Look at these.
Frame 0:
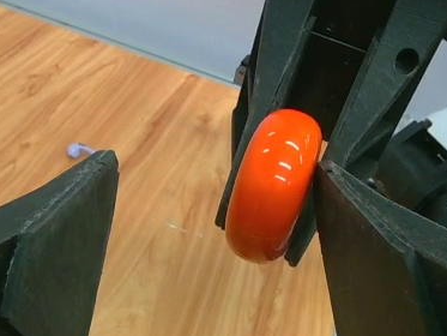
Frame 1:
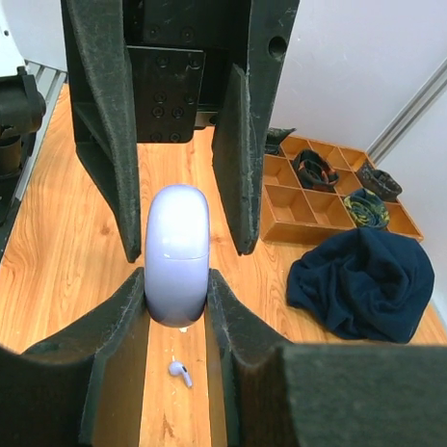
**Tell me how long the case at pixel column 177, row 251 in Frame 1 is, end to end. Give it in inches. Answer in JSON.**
{"answer_in": 1.8}

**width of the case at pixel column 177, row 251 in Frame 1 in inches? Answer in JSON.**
{"answer_in": 0.8}

